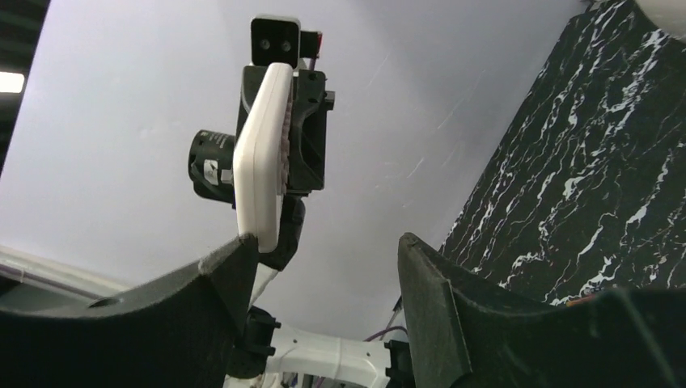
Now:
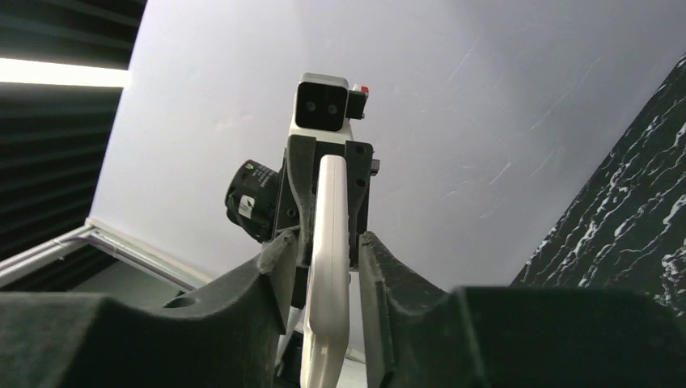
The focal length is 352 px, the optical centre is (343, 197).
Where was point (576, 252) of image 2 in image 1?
[480, 229]
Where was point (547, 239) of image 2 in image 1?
[457, 221]
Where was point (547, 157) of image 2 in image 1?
[452, 151]
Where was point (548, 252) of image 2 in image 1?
[459, 232]
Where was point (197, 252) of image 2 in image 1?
[125, 266]
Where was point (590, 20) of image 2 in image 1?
[476, 38]
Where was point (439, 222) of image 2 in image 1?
[367, 214]
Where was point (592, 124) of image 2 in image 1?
[484, 122]
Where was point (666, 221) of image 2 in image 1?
[539, 196]
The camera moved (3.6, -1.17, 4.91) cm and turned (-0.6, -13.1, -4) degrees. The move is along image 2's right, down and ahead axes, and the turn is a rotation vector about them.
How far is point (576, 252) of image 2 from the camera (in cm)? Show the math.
In image 1: (480, 229)
Lens distortion: small
Corrected for the turn = (480, 229) rotated by (0.6, 13.1, 4) degrees = (580, 243)
Disparity in y = 243 - 252 = -9 px, too small to triangulate
Depth by eye ≈ 60.6 cm
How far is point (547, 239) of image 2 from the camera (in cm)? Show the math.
In image 1: (457, 221)
Lens distortion: small
Corrected for the turn = (457, 221) rotated by (0.6, 13.1, 4) degrees = (553, 231)
Disparity in y = 231 - 239 = -8 px, too small to triangulate
Depth by eye ≈ 70.0 cm
